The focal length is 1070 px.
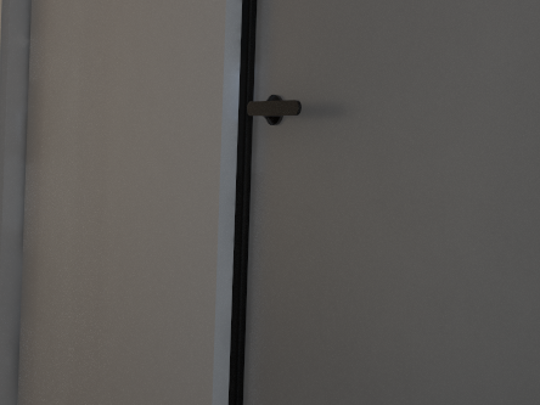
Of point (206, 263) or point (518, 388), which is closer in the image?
point (518, 388)

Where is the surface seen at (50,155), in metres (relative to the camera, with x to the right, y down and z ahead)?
(-0.59, -0.13, 2.88)

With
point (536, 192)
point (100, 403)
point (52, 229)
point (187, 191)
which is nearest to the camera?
point (536, 192)

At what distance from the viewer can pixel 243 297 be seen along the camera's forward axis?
2.15 m

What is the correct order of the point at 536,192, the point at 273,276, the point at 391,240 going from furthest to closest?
the point at 273,276
the point at 391,240
the point at 536,192

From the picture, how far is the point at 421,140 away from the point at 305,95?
332 millimetres

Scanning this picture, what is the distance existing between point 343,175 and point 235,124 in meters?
0.34

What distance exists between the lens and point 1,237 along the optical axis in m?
3.01

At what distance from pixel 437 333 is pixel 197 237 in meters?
0.67

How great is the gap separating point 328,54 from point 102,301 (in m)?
0.98

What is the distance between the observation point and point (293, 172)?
201 centimetres

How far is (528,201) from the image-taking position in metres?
1.53

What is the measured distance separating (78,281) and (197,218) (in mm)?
632

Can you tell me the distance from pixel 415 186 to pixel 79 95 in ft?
4.09

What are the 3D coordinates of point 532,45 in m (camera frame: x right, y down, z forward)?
(0.37, -0.22, 1.52)

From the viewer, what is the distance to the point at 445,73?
5.48 ft

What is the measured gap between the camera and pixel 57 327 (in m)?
2.82

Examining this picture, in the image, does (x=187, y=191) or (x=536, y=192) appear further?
(x=187, y=191)

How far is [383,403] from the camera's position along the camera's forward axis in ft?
5.90

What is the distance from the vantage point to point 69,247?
2.76m

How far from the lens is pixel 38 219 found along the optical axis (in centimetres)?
295

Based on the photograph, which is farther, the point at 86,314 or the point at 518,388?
the point at 86,314

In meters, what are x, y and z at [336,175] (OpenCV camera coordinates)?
(0.12, -0.05, 1.90)
